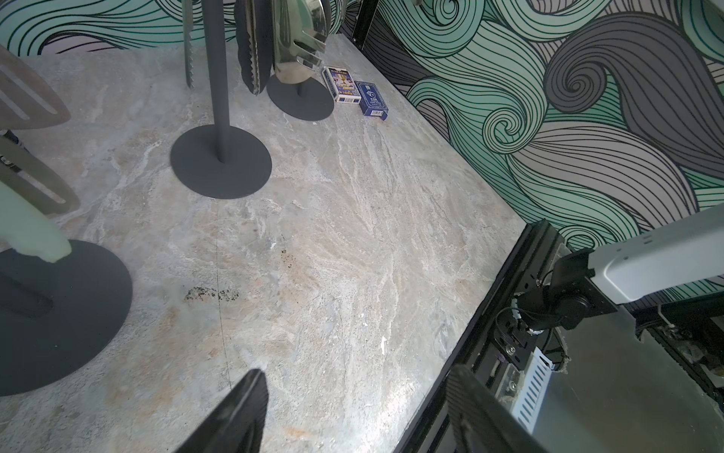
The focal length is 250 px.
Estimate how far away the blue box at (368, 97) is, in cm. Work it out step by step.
Real size: about 10.4 cm
Opposite edges: (359, 81), (379, 117)
Size in the image = sqrt((379 - 359)^2 + (117 - 81)^2) = 41 px
Depth = focal length * real size / size in the image = 250 * 10.4 / 41 = 63.4 cm
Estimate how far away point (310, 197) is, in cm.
43.2
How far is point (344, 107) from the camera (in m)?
0.586
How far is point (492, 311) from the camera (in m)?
0.461
